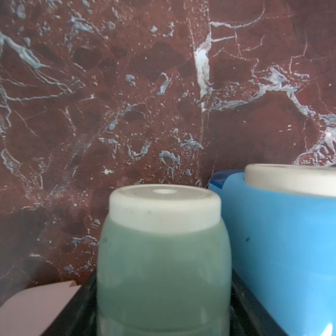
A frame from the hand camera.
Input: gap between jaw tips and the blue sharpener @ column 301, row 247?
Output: Looks like 62 millimeters.
